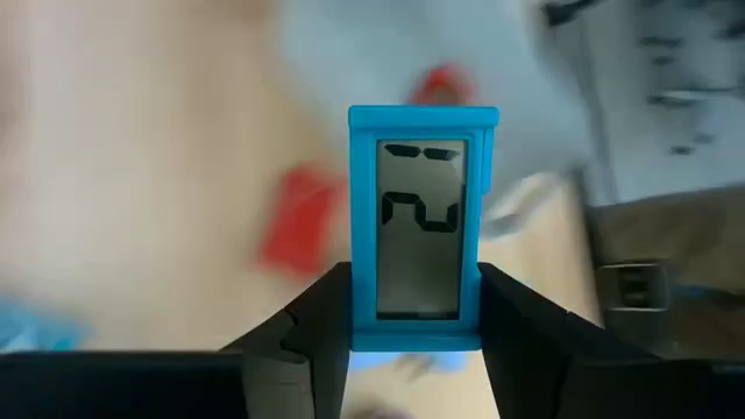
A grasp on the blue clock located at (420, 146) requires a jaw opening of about 3 centimeters.
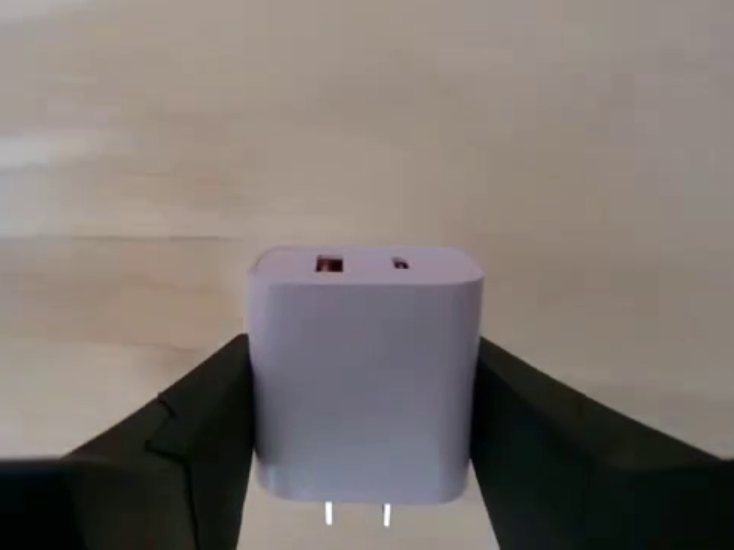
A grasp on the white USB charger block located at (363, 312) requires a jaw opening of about 4 centimeters.
